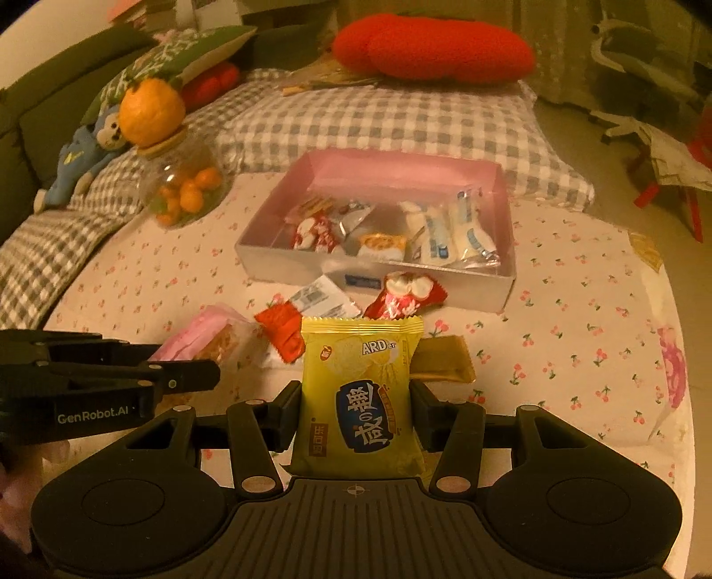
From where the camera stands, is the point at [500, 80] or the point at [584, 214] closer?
point at [584, 214]
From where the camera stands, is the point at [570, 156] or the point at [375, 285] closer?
point at [375, 285]
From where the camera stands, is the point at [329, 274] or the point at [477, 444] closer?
point at [477, 444]
